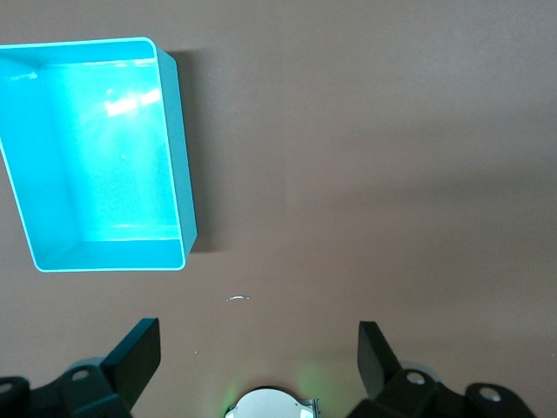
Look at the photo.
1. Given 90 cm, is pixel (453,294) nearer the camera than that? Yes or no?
Yes.
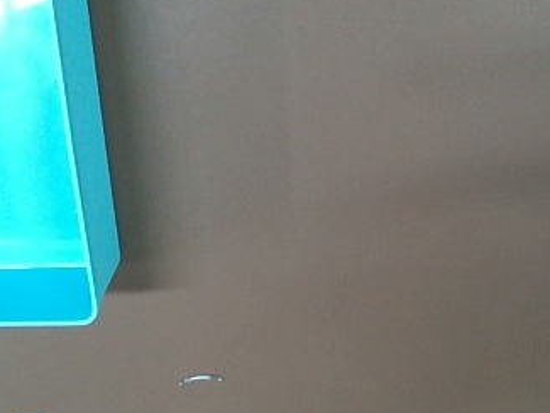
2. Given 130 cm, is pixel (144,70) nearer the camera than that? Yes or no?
Yes.
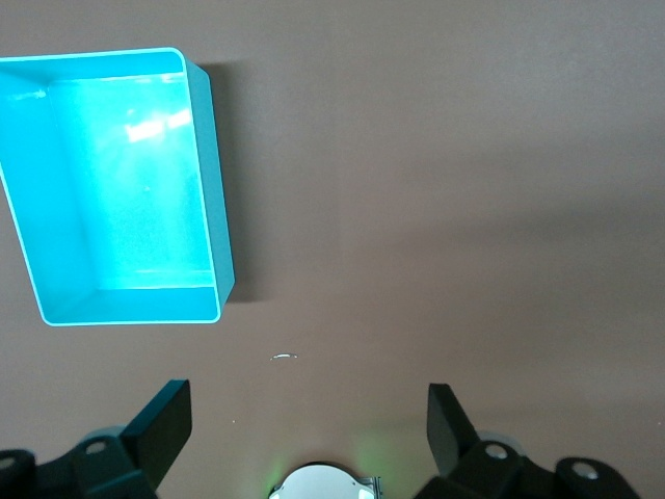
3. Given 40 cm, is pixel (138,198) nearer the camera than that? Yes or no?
No.
